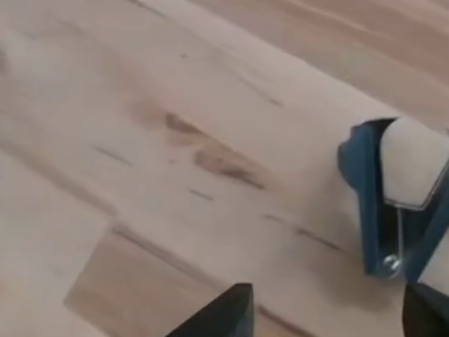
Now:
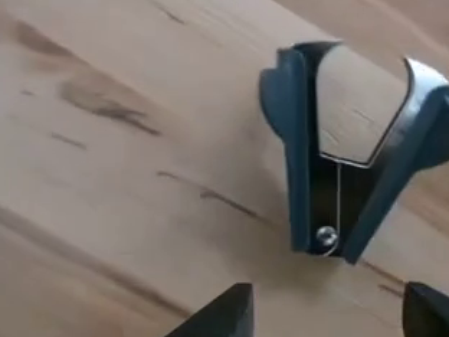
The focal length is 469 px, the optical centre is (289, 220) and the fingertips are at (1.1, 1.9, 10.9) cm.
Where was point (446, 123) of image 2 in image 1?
out of view
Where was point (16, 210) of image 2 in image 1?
[164, 245]
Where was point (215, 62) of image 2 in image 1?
[305, 133]
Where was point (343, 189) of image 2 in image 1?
[403, 227]
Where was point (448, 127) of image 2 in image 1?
out of view
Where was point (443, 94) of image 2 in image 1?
out of view
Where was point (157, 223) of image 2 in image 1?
[265, 255]
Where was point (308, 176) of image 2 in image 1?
[376, 217]
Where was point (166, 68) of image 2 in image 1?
[269, 139]
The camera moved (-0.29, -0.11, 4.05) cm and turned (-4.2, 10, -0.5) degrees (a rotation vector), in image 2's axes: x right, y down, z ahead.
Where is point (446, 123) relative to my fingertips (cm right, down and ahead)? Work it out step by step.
In image 1: out of view, so can't triangulate
Estimated depth: about 10.8 cm
Right of the camera = (x - centre x) * depth / focal length = (446 - 289) * 10.8 / 469 = 3.6 cm
Down from the camera = (y - centre y) * depth / focal length = (123 - 220) * 10.8 / 469 = -2.2 cm
Offset = (right, down, depth) - fingertips = (3.6, -2.2, 10.8) - (1.1, 1.9, 10.9) = (2.5, -4.1, -0.1) cm
Between the fingers? no
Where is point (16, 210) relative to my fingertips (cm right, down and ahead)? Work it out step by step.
In image 1: (164, 245)
Lens distortion: small
Without the rotation = (164, 245) rotated by (4.2, -10, 0.5) degrees = (71, 209)
Shift in x = 71 - 16 = 55 px
Pixels from centre = 71 - 289 = -218 px
Depth = (focal length * move right - pixels from centre * move ahead) / shift = (469 * (-0.29) - (-218) * 4.05) / 55 = (-136.01 - (-882.9)) / 55 = 746.89 / 55 = 13.6 cm
Right of the camera = (x - centre x) * depth / focal length = (16 - 289) * 13.6 / 469 = -7.9 cm
Down from the camera = (y - centre y) * depth / focal length = (210 - 220) * 13.6 / 469 = -0.3 cm
Offset = (right, down, depth) - fingertips = (-7.9, -0.3, 13.6) - (1.1, 1.9, 10.9) = (-9.0, -2.2, 2.7) cm
Between the fingers? no
